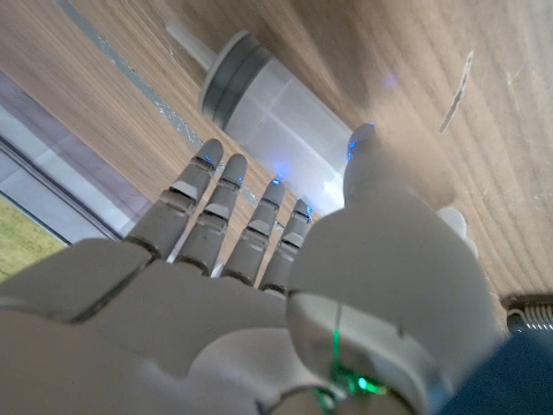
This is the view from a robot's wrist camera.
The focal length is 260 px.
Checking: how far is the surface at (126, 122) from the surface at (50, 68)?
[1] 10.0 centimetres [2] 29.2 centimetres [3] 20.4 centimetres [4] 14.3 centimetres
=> 1
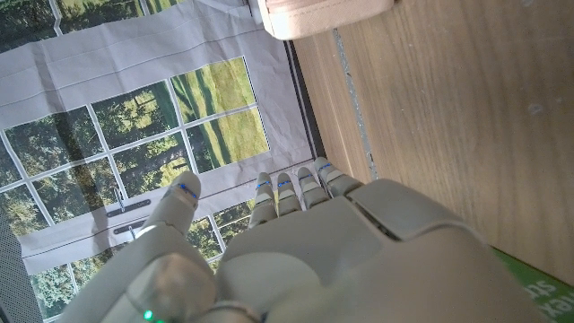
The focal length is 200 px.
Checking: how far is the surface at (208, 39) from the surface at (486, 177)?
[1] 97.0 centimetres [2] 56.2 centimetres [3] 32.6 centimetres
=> 2
